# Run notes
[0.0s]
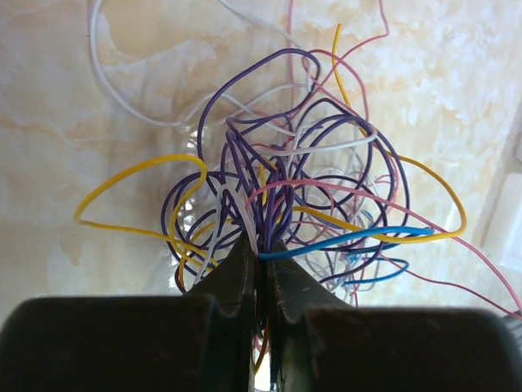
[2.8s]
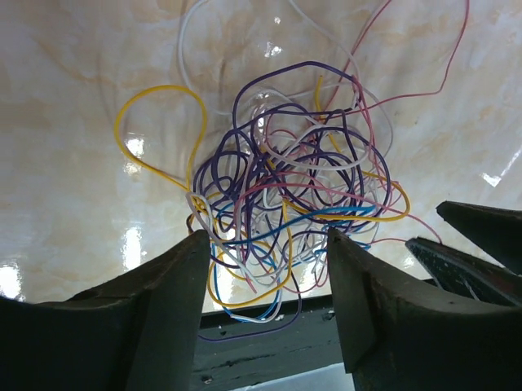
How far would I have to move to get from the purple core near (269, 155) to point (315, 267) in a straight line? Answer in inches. 5.6 inches
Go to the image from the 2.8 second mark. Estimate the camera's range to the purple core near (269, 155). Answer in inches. 8.2 inches
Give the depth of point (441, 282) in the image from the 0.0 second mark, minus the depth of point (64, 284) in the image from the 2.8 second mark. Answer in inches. 6.1 inches
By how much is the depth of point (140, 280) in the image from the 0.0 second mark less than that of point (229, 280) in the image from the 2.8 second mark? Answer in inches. 4.0 inches
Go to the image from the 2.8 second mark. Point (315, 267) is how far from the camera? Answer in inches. 11.9 inches
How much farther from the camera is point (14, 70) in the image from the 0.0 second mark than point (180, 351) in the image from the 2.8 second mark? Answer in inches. 0.9 inches
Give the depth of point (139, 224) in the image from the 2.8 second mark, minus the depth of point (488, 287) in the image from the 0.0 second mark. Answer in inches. -9.9 inches
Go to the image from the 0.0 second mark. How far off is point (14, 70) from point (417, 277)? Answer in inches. 13.9 inches
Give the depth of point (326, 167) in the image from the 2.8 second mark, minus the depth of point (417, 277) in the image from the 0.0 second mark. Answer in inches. -4.6 inches
